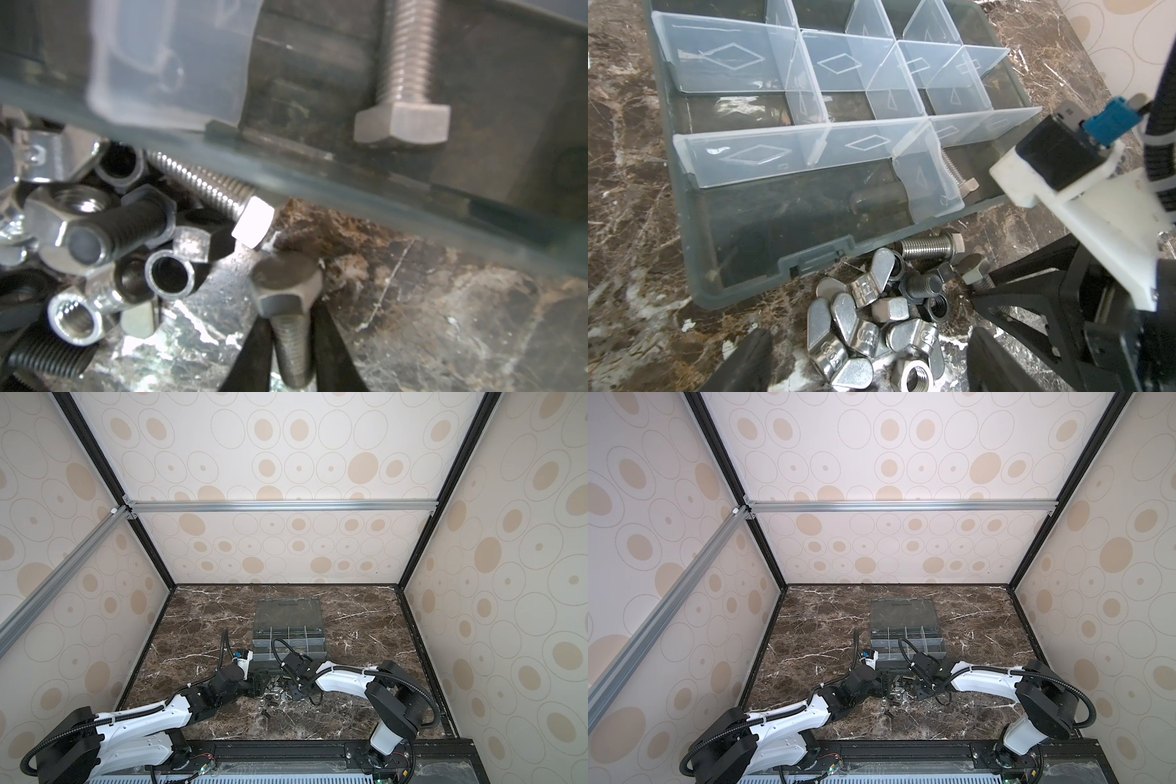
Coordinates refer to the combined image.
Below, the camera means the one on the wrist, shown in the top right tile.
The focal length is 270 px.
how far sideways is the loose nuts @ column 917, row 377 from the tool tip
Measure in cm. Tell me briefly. Just about 3.4 centimetres right.
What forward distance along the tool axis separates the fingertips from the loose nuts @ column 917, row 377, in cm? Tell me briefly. I'd say 4.5 centimetres.
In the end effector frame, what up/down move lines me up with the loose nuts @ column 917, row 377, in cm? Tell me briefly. You need 9.4 centimetres down.
